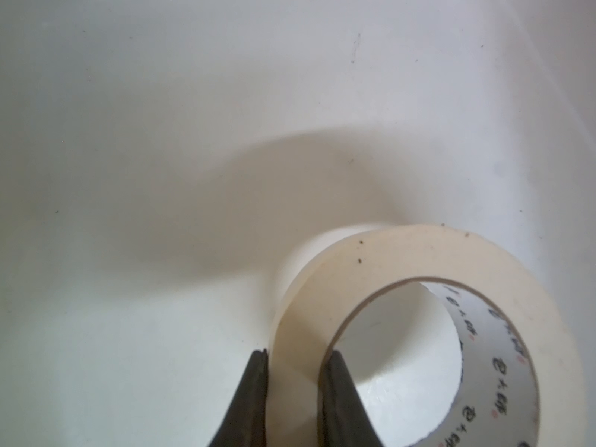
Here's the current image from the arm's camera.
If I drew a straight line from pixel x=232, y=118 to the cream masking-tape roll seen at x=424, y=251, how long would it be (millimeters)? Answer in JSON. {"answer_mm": 114}
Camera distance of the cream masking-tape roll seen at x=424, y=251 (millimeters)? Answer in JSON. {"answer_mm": 89}
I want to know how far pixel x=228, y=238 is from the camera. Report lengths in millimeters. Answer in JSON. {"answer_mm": 139}
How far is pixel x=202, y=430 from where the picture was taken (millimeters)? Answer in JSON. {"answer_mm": 139}
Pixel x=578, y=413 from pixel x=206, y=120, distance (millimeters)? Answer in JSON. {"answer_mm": 198}
